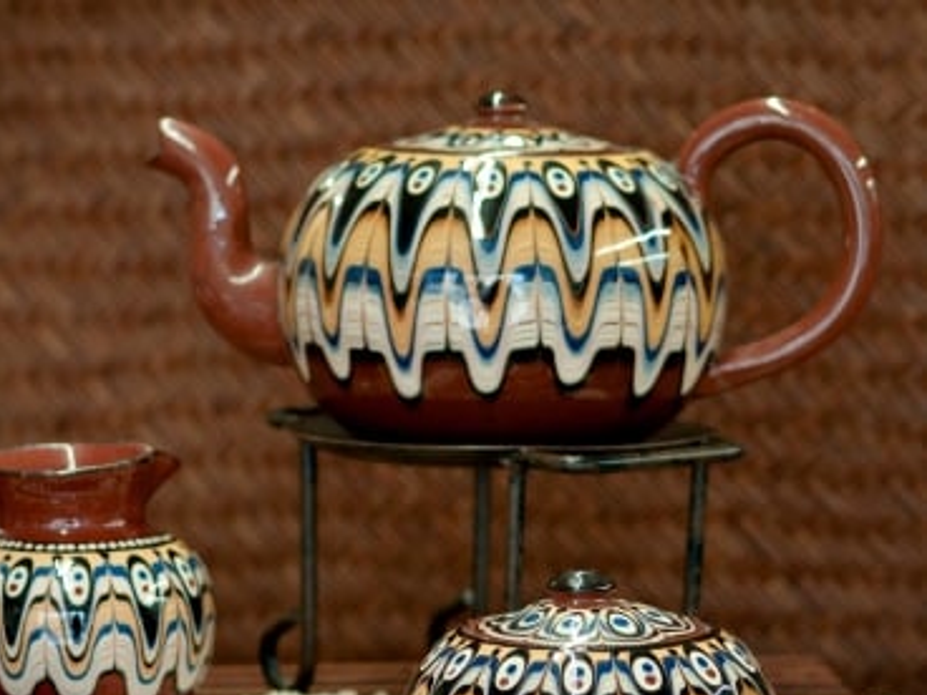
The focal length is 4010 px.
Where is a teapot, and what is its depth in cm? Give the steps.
Location: (510, 273)
Edges: (192, 283), (877, 263)
Size in the image = √((877 - 192)² + (283 - 263)²) = 685 px
Physical size ≈ 23.4 cm
Distance from the camera = focal length · physical size / size in the image = 4010 · 23.4 / 685 = 137.0 cm
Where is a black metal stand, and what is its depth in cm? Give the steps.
Location: (482, 464)
Edges: (301, 550), (739, 454)
Size in the image = √((739 - 301)² + (550 - 454)²) = 448 px
Physical size ≈ 15.6 cm
Distance from the camera = focal length · physical size / size in the image = 4010 · 15.6 / 448 = 139.6 cm
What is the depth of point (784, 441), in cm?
166.5
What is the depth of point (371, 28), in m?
1.648
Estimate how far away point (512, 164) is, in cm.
136.5
